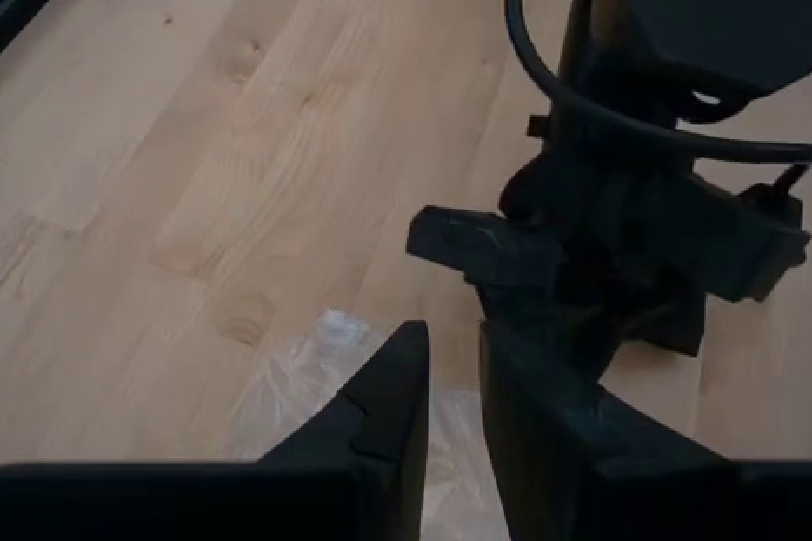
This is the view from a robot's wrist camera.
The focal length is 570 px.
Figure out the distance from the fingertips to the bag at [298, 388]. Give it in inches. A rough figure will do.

9

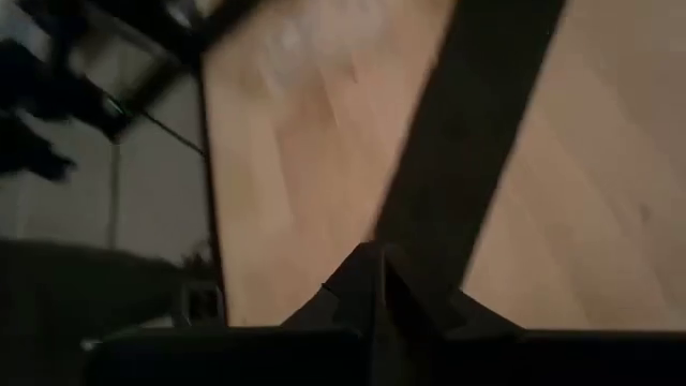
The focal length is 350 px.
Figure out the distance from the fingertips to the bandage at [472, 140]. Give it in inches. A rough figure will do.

9

